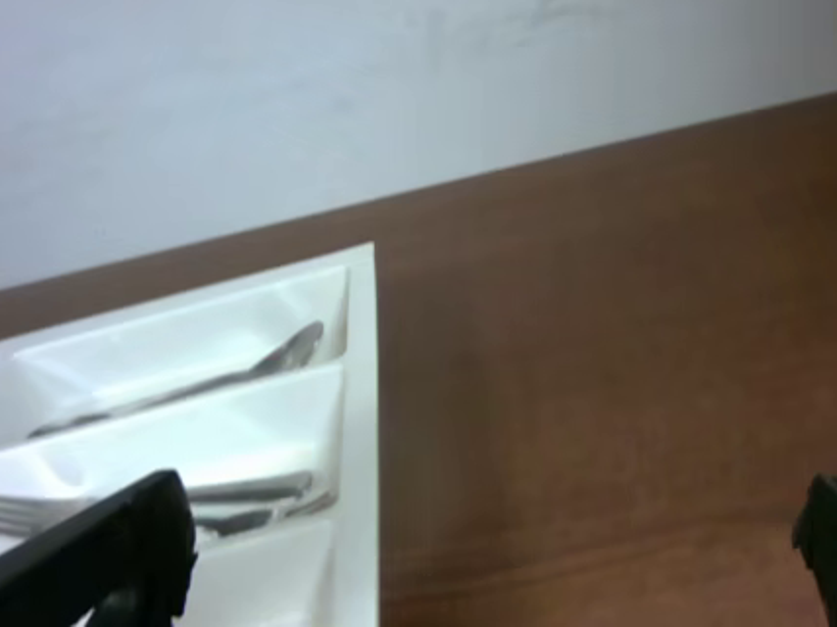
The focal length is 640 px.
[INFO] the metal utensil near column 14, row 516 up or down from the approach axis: down
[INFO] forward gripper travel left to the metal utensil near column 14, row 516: 19.8 centimeters
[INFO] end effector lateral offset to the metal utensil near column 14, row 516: 27.8 centimeters to the left
